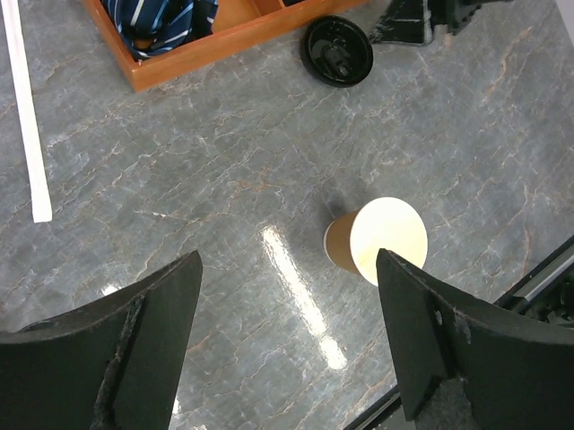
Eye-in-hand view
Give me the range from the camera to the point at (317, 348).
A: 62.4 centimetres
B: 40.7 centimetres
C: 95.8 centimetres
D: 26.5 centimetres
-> B
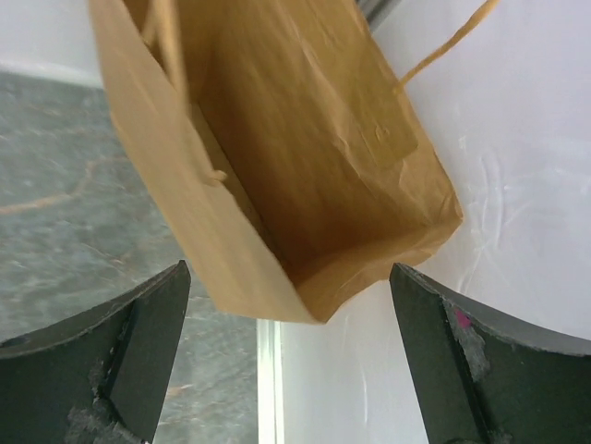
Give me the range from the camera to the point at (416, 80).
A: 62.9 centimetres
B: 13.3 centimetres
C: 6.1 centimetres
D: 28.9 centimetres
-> D
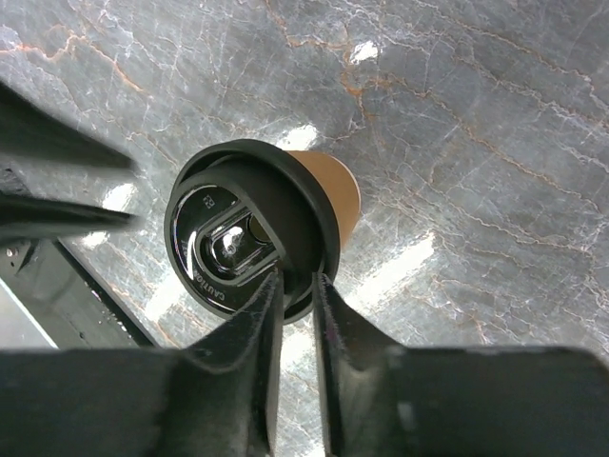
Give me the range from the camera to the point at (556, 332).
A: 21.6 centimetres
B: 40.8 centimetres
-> A
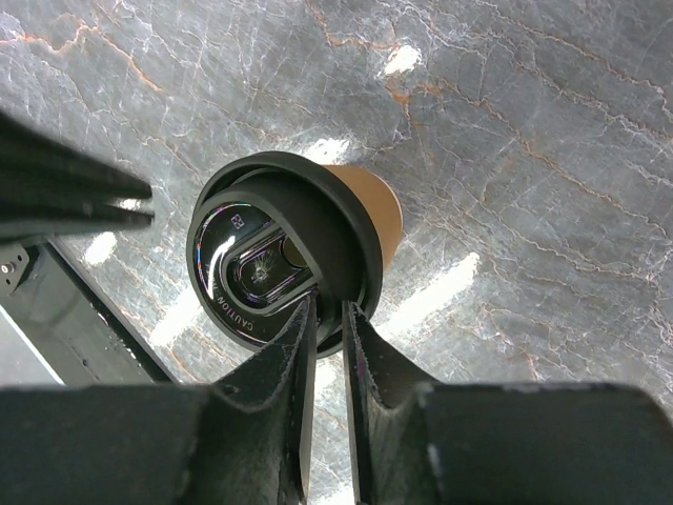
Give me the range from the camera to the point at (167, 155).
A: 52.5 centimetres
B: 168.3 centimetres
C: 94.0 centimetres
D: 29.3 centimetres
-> D
